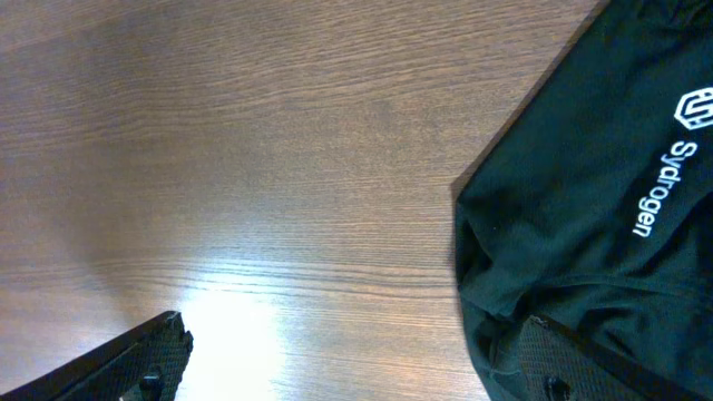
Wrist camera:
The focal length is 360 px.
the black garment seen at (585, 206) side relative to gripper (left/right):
right
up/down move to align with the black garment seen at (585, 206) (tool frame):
down 0.035 m
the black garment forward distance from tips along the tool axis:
0.150 m
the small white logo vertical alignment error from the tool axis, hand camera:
up 0.030 m
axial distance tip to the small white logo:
0.146 m
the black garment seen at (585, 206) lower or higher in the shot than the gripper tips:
higher
